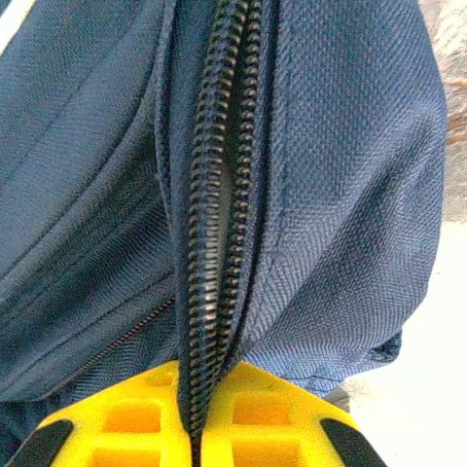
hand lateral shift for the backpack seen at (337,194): 3 centimeters to the right.
